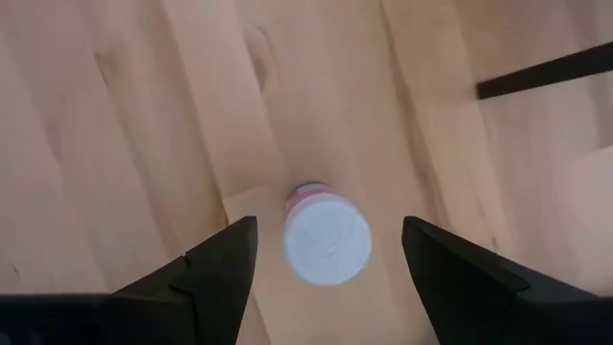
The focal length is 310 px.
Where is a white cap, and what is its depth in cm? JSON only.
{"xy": [329, 242], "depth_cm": 13.5}
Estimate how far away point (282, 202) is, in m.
0.210
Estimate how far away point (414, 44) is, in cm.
20.5
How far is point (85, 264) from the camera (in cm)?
20.5
